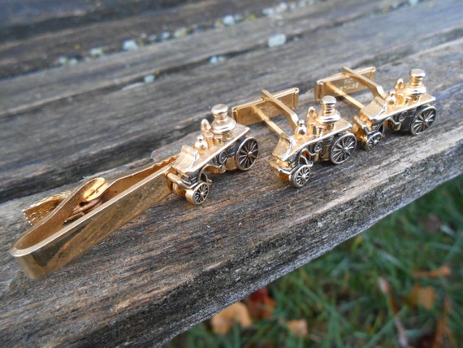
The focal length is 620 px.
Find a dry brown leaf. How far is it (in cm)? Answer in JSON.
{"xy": [231, 318], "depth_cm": 55.0}
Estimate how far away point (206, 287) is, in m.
0.347
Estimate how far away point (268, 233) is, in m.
0.362
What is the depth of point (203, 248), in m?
0.355
